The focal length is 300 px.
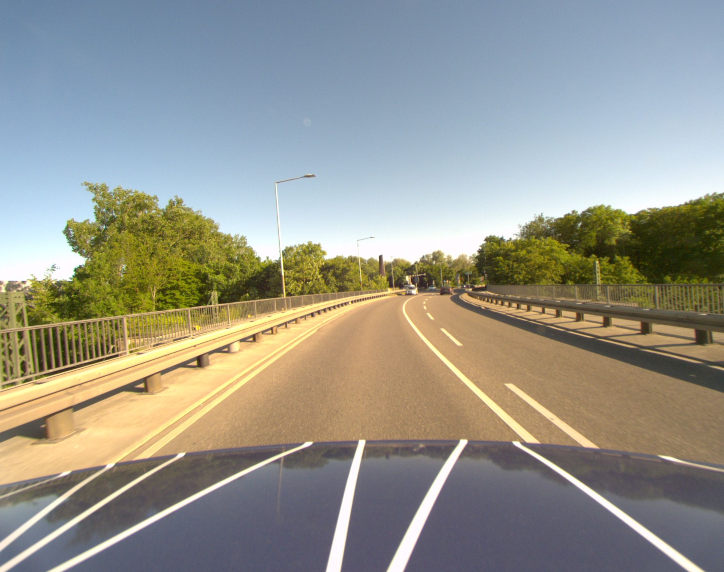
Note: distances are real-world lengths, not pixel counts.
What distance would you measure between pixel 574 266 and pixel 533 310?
4919cm

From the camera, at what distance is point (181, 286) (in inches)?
1778

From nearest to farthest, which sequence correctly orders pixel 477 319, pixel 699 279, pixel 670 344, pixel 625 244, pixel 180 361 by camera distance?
pixel 180 361
pixel 670 344
pixel 477 319
pixel 699 279
pixel 625 244

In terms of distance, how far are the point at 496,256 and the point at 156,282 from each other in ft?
190

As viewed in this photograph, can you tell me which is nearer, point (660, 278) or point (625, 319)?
point (625, 319)

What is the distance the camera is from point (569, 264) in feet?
180

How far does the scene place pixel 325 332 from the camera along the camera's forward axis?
1116cm

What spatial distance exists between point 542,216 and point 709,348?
7413 cm

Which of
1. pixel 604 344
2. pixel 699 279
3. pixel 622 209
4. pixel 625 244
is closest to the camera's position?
pixel 604 344

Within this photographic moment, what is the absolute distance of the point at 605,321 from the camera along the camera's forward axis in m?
8.43

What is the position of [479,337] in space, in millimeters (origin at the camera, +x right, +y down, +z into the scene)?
(3668, 1608, 9405)

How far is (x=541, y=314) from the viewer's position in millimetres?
13464

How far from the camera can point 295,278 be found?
45.5m

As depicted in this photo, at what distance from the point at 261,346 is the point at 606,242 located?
238 ft

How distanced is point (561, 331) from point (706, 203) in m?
81.5

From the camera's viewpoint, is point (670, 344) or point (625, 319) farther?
point (625, 319)

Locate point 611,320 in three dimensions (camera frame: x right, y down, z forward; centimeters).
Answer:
(679, 95, 817)

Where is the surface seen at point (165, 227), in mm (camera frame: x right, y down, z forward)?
(-37964, -11126, 58023)

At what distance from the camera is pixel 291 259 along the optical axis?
142ft

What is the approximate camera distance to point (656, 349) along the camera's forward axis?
668cm

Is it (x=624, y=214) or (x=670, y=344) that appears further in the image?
(x=624, y=214)

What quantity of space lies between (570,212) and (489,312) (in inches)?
2770

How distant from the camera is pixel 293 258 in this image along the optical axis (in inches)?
1713
